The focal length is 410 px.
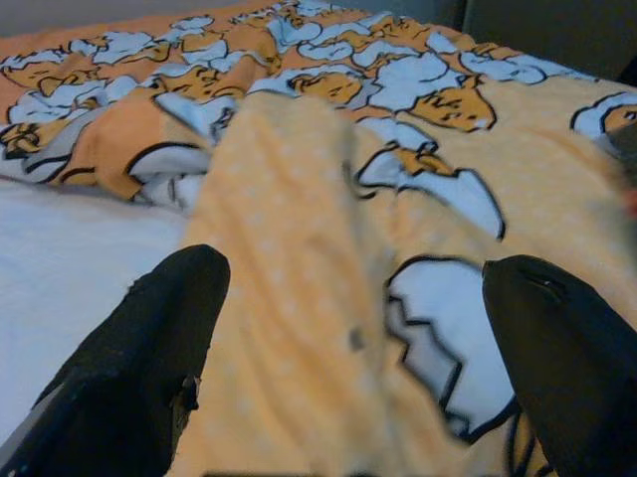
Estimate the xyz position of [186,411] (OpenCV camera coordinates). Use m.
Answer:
(-0.025, 0.032, 0.076)

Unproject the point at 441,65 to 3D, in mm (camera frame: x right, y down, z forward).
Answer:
(195, -285, 654)

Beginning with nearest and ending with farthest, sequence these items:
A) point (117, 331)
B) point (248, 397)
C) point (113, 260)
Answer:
point (117, 331) → point (248, 397) → point (113, 260)

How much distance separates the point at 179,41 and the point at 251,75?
0.330m

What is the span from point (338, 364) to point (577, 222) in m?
0.269

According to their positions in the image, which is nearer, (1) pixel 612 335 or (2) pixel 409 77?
(1) pixel 612 335

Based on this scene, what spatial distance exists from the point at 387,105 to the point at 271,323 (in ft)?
1.278

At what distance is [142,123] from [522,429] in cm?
39.8

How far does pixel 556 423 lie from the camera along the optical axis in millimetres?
73

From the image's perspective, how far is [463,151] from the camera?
0.457m

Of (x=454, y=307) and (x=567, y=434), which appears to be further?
(x=454, y=307)

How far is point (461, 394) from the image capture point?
0.248 m

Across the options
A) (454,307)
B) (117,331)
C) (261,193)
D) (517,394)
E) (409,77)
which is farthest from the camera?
(409,77)

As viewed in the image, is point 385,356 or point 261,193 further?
point 261,193

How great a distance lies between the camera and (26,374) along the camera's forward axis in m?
0.293

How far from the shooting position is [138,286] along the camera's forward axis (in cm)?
7.7

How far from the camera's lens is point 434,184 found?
16.31 inches

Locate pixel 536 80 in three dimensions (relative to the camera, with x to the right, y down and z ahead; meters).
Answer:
(0.315, -0.233, 0.587)

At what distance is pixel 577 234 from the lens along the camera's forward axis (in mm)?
356

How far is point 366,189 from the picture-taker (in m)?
0.331

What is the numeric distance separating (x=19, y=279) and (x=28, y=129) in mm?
208

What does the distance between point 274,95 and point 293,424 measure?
0.312 metres

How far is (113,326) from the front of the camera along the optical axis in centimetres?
6.5
